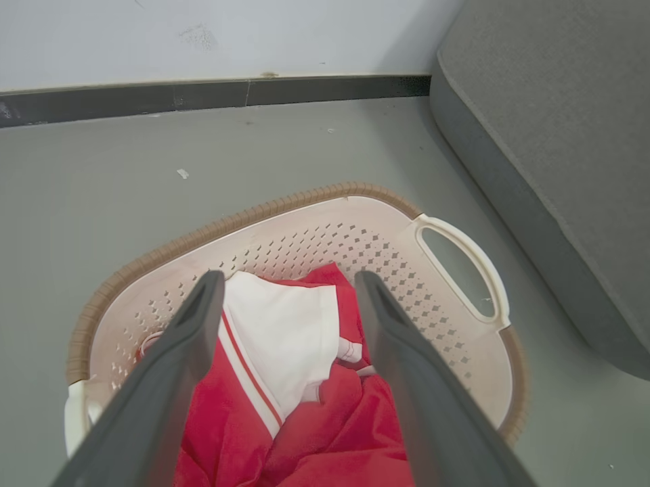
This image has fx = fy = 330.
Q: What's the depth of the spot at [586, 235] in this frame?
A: 0.405 m
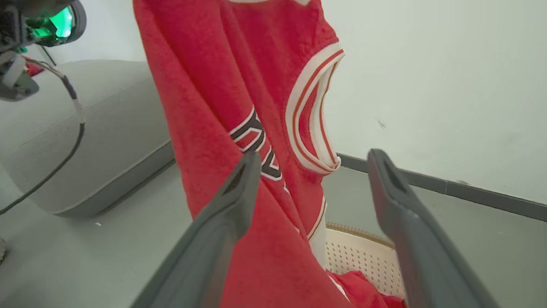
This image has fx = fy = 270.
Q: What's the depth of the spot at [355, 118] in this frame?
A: 0.659 m
